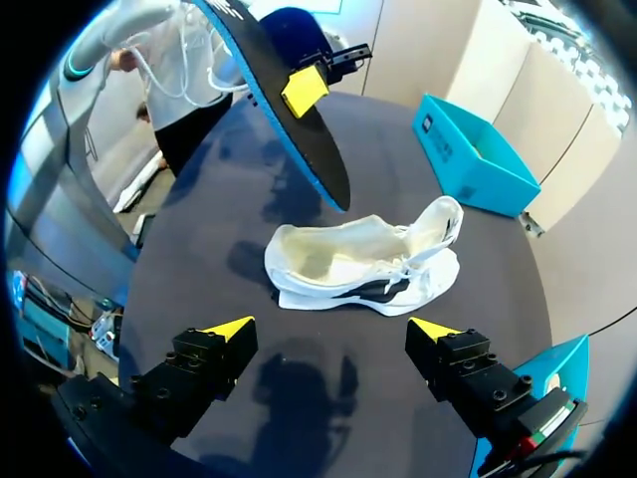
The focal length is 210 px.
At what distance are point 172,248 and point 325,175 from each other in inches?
13.03

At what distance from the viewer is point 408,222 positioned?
1.265 ft

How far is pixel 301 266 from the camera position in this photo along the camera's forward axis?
0.893 feet

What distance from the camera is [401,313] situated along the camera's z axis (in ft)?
0.949

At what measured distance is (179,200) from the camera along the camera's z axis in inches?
13.73

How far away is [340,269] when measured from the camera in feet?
0.931

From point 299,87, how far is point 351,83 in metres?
1.919

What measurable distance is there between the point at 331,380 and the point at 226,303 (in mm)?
185

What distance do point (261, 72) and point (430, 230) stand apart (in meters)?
0.222

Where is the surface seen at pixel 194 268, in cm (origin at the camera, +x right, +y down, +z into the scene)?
(-22.5, 3.8, 28.9)

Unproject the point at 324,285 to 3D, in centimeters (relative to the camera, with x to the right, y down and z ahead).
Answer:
(-0.8, 4.3, 22.1)

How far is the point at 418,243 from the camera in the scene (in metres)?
0.240

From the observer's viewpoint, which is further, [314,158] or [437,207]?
[437,207]

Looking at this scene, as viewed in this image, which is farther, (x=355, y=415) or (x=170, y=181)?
(x=170, y=181)

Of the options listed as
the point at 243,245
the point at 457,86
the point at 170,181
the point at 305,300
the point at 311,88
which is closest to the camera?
the point at 311,88

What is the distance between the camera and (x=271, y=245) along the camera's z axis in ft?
0.679

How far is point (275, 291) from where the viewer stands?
291mm
